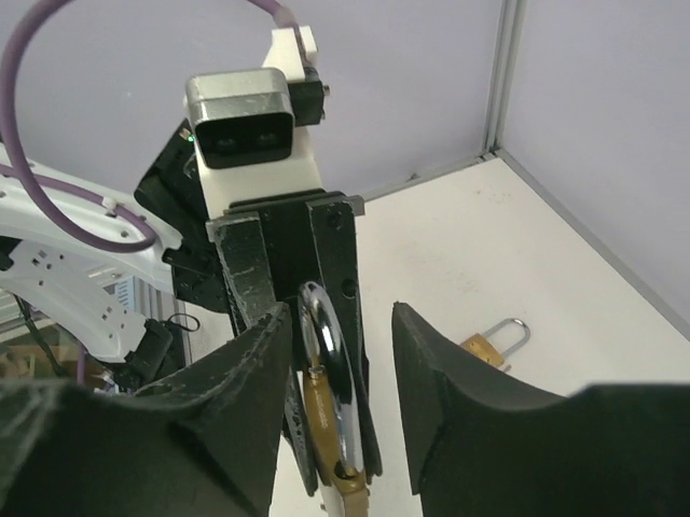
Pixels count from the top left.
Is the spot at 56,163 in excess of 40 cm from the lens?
Yes
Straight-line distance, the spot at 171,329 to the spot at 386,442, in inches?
About 26.8 in
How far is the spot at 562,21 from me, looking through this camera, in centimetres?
About 65.7 cm
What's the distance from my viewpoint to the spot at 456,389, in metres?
About 0.074 m
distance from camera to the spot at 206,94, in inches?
About 6.6 in
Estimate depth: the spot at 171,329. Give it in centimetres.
About 69.7 cm
